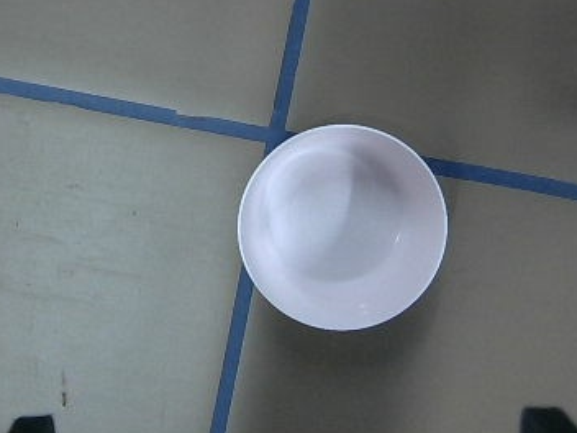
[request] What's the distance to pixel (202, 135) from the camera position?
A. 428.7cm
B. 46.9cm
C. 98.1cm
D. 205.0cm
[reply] B. 46.9cm
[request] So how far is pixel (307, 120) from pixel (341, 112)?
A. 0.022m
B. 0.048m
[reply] A. 0.022m
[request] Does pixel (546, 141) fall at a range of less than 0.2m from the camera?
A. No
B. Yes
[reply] A. No
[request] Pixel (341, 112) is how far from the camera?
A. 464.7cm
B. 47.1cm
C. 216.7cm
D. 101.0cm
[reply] B. 47.1cm
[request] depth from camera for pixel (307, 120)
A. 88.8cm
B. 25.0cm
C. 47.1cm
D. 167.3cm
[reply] C. 47.1cm
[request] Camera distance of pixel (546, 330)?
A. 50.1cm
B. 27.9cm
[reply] A. 50.1cm
